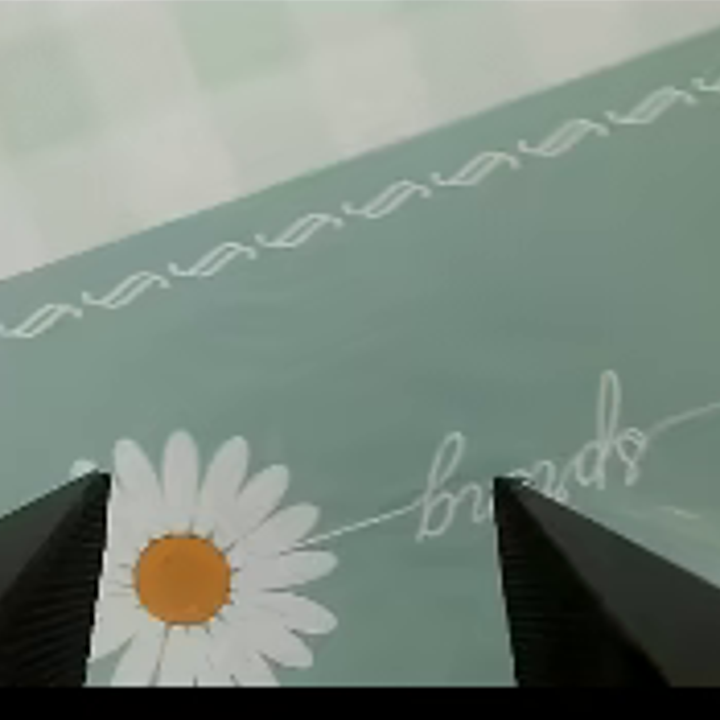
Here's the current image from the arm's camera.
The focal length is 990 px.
i need the depth for point x=487, y=220
[centimetres] Leave out the unit. 37.2
From where this photo was taken, how far away is point x=253, y=429 in centimetres? Leave out the unit. 37.5
Estimate the real-world distance between point x=347, y=545 and point x=158, y=100. [centimetres] Leave out the unit. 18.2
distance camera point x=174, y=594
[centimetres] Leave out the unit. 38.3
